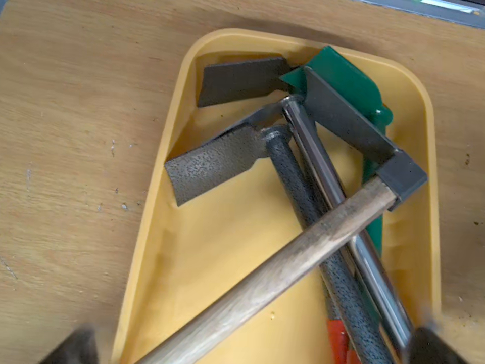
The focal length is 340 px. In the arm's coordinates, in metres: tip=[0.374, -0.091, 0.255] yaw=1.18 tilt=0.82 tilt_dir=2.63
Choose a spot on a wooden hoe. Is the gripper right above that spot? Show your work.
Wooden hoe: at (236, 305)
Where the gripper would land: (216, 309)
Gap right in the image ≈ 0.012 m
Gap up in the image ≈ 0.002 m
Image right, in the arm's axes = (cos(yaw), sin(yaw)) = (cos(1.18), sin(1.18)) = (0.381, 0.925)
Image up, in the arm's axes = (-sin(yaw), cos(yaw)) = (-0.925, 0.381)
Move = gap right · image right + gap up · image up = 0.012 · (0.381, 0.925) + 0.002 · (-0.925, 0.381) = (0.003, 0.012) m
Goal = tip + move = (0.374, -0.091) + (0.003, 0.012) = (0.377, -0.079) m
Distance to move = √(0.003² + 0.012²) = 0.012 m
Lined up (within 0.02 m)? 0.012 < 0.02, so yes
